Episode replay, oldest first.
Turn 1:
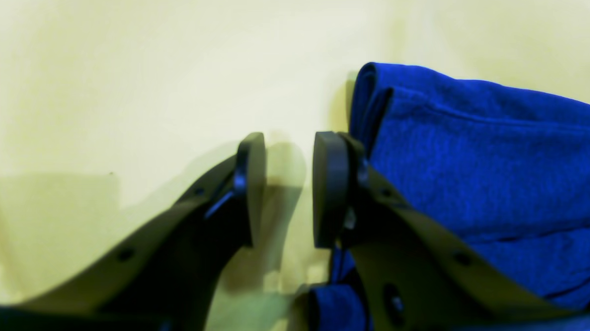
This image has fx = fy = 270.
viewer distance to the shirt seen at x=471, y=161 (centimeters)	14.4
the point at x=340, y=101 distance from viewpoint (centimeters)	13.3
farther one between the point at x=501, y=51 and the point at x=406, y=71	point at x=501, y=51
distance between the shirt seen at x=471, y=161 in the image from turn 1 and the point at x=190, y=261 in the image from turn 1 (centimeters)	14.7
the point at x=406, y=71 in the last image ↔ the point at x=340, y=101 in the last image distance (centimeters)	3.2
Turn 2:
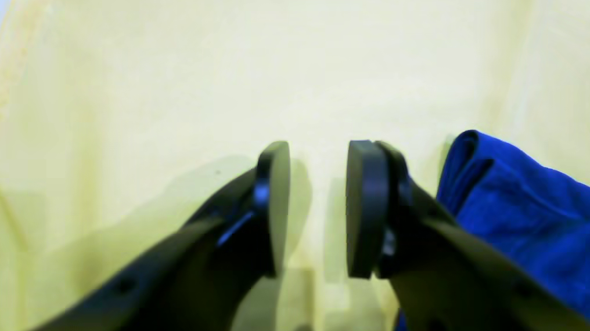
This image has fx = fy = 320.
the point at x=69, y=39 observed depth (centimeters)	12.3
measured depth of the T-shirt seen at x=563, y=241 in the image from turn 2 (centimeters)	15.4
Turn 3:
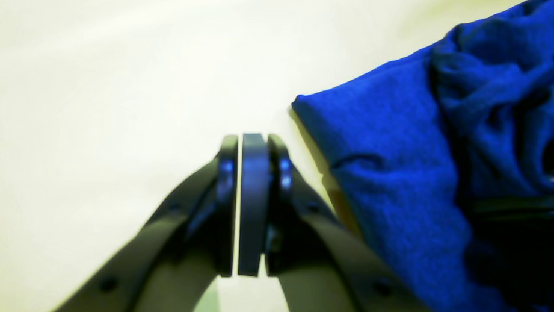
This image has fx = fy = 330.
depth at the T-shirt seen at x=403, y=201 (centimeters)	19.2
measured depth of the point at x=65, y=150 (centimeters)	15.7
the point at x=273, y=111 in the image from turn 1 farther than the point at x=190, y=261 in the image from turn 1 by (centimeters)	5.2
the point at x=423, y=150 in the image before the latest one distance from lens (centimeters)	15.2
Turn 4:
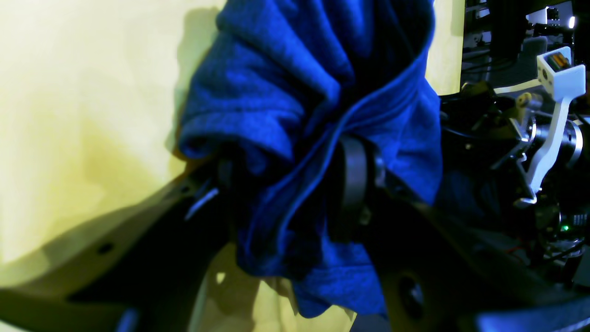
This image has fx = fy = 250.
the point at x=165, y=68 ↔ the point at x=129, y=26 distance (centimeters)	1.6
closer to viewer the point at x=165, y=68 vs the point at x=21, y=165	point at x=21, y=165
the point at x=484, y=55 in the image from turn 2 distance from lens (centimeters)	16.3
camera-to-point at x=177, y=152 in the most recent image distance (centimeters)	9.6
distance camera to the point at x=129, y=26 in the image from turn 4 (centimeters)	8.3
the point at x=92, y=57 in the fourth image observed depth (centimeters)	7.7
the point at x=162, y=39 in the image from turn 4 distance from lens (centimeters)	9.1
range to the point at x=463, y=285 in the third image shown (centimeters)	18.6
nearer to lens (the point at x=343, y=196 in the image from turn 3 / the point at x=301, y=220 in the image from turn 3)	point at x=301, y=220 in the image from turn 3
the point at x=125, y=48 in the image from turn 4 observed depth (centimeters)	8.3
